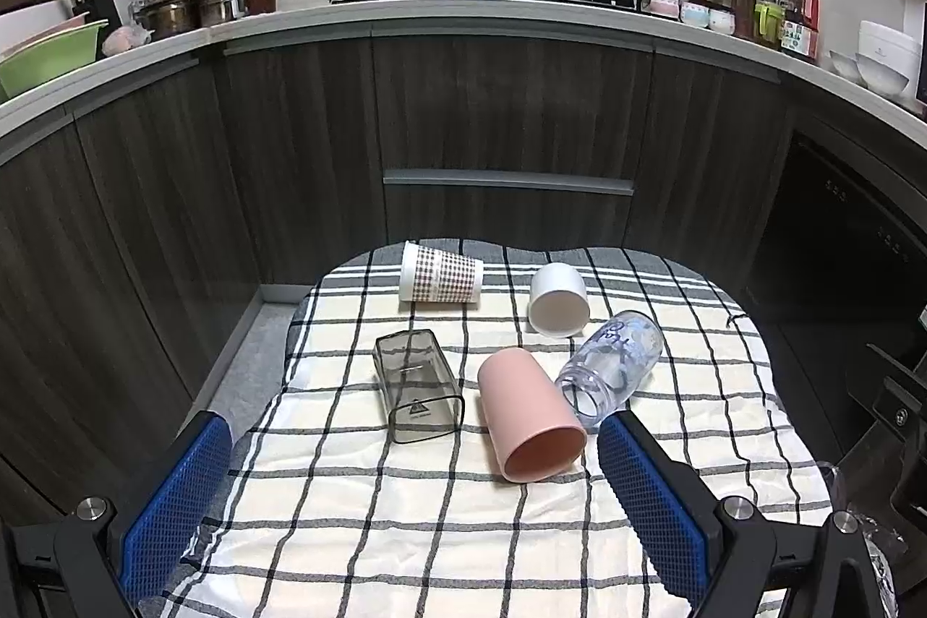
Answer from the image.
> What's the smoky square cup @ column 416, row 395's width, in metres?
About 0.063 metres.
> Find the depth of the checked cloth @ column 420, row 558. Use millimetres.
About 295 millimetres.
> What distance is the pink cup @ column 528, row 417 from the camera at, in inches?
About 12.7 inches.
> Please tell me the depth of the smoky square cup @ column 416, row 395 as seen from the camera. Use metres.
About 0.355 metres.
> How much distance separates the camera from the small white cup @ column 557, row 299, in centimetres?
About 45.4 centimetres.
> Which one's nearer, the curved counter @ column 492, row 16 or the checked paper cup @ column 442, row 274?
The checked paper cup.
